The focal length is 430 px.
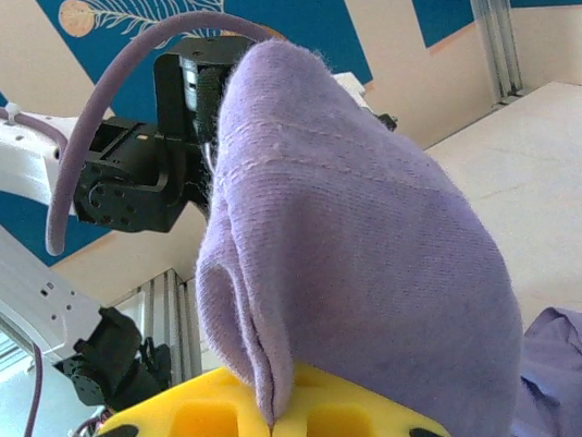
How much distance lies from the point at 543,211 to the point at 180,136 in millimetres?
444

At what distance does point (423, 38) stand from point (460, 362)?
0.763 metres

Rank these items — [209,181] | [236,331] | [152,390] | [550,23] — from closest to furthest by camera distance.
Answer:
[236,331] → [209,181] → [152,390] → [550,23]

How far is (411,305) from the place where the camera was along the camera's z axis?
0.090m

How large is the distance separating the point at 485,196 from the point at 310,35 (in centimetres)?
37.1

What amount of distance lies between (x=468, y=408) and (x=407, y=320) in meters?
0.038

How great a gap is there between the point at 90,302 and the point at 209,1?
0.466m

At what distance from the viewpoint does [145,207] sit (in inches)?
10.77

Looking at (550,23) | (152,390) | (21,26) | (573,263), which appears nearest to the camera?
(573,263)

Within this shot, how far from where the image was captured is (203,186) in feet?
0.912

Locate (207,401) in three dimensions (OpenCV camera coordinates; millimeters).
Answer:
(-14, 31, 71)

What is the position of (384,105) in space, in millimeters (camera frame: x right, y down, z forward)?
(168, -205, 786)

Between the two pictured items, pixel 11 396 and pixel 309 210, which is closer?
pixel 309 210

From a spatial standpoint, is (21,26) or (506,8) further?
(506,8)

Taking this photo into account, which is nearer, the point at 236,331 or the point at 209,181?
the point at 236,331

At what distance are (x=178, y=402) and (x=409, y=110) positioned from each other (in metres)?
0.804

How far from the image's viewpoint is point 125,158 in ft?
0.905

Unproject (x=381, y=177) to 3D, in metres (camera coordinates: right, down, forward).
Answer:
(0.017, -0.008, 0.084)

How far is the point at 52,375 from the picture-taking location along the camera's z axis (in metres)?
0.685

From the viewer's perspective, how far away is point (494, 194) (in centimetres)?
57.7

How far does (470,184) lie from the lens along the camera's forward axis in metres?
0.616

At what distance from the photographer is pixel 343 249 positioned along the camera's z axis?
0.261 ft

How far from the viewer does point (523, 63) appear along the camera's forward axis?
0.778 meters
